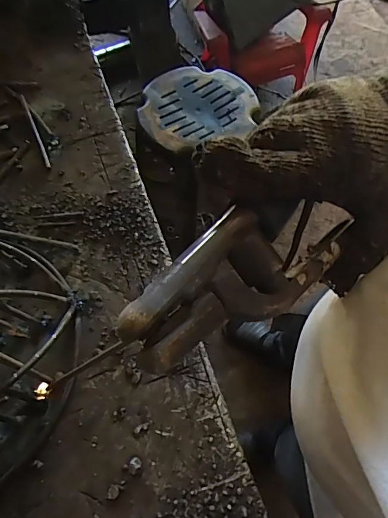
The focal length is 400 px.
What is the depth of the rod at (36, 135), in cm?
43.1
